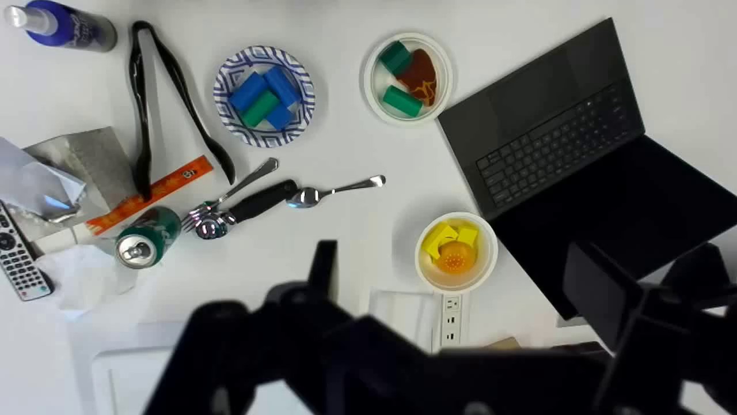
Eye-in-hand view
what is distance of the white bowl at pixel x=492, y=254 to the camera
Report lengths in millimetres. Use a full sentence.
In camera coordinates, the white bowl at pixel x=492, y=254 has a depth of 785 millimetres.
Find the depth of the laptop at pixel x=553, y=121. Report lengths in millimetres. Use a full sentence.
The distance from the camera to the laptop at pixel x=553, y=121 is 769 millimetres.
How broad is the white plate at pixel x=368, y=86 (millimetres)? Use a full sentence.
Measured across, the white plate at pixel x=368, y=86 comes to 155 millimetres.
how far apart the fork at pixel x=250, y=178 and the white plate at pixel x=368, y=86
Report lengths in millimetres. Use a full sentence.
The fork at pixel x=250, y=178 and the white plate at pixel x=368, y=86 sit about 248 millimetres from each other.
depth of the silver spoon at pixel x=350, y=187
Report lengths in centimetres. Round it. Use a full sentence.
The distance from the camera to the silver spoon at pixel x=350, y=187 is 74 centimetres.
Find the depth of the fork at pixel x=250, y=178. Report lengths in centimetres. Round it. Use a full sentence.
The fork at pixel x=250, y=178 lies at roughly 71 centimetres from the camera.
